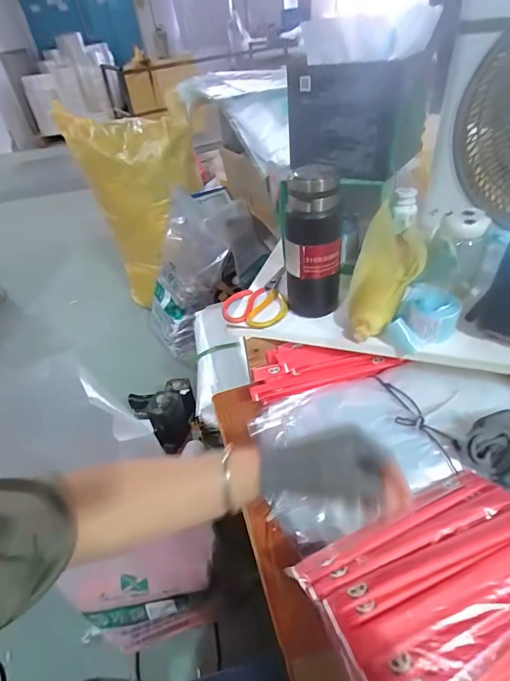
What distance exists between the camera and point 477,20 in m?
0.527

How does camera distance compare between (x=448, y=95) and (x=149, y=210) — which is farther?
(x=149, y=210)

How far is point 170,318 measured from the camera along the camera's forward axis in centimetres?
145.0

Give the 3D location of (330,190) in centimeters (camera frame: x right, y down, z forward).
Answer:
(9.7, -19.3, 49.2)

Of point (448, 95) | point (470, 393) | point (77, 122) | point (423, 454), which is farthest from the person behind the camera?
point (77, 122)

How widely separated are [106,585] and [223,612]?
0.320 meters

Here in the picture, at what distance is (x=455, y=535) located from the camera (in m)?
0.380

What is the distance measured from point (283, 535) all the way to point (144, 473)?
0.225 metres

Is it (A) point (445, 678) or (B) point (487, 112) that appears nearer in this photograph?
(A) point (445, 678)

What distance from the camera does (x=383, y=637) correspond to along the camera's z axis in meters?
0.326

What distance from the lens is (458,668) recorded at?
0.309 m

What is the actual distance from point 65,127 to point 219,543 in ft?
4.836

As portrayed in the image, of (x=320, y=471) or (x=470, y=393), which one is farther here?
(x=470, y=393)

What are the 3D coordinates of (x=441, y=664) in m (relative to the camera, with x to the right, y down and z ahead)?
(0.152, 0.264, 0.311)

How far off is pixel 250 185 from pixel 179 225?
0.304m

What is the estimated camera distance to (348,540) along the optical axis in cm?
40.8

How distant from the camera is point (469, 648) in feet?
1.036

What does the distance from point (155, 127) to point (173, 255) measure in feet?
1.494

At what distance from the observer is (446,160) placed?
2.128 feet

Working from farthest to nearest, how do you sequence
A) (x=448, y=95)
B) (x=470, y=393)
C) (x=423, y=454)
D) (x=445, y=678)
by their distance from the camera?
(x=448, y=95) → (x=470, y=393) → (x=423, y=454) → (x=445, y=678)

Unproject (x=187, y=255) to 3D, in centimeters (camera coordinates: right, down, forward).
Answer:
(-24.4, -30.9, 138.0)

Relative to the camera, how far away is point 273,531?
480 millimetres

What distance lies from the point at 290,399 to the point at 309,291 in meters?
0.174
